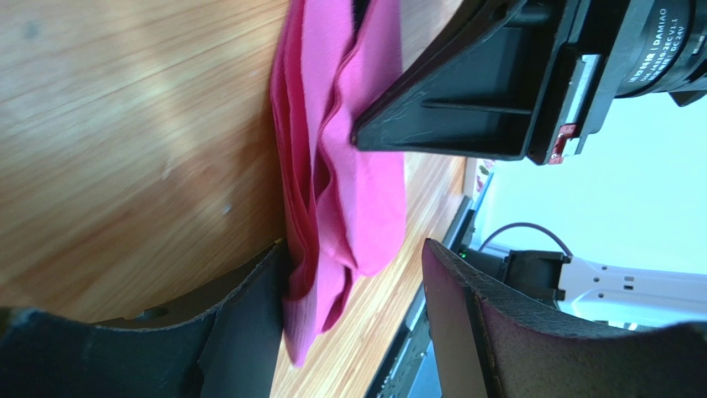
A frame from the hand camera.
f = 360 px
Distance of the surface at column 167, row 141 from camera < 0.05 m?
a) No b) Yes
a
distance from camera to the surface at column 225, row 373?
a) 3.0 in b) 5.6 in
a
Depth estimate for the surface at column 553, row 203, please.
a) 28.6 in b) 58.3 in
a
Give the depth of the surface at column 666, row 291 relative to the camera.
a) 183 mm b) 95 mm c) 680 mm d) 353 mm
d
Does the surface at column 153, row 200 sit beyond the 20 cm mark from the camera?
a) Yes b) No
b
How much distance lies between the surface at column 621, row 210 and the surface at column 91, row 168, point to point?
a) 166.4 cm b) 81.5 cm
b
